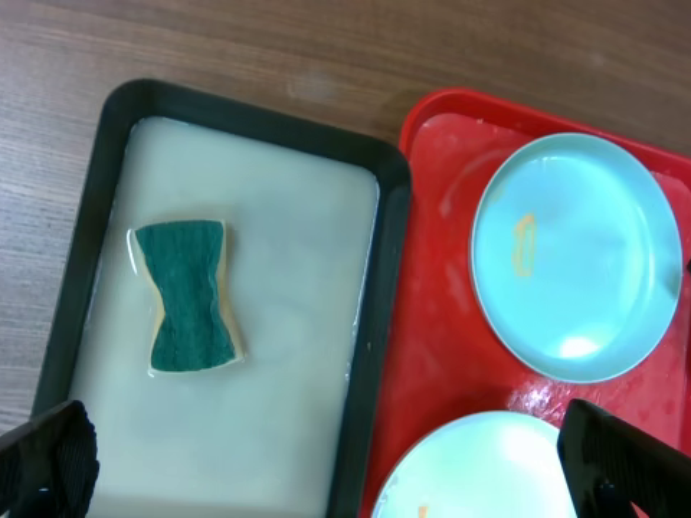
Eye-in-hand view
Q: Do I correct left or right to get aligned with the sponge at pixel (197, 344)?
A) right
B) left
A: B
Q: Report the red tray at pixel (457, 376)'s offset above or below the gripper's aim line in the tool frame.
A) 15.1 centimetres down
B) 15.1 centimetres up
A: A
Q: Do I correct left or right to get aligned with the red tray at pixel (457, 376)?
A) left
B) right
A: B
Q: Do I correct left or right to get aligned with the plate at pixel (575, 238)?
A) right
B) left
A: A
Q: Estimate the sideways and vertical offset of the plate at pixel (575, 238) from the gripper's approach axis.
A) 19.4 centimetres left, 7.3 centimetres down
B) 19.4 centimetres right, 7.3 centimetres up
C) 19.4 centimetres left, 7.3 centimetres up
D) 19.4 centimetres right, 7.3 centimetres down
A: D
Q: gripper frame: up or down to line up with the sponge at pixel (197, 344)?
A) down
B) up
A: A
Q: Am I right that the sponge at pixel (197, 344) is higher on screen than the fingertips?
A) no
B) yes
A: B
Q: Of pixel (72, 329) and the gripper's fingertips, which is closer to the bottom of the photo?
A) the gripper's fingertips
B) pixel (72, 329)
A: A
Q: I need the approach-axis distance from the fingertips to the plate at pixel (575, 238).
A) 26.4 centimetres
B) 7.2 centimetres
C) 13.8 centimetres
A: A
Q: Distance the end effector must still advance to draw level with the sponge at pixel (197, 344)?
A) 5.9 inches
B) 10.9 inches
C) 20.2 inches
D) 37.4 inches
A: A
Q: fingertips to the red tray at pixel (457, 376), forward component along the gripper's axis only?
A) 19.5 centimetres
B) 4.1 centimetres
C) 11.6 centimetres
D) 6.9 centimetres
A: A
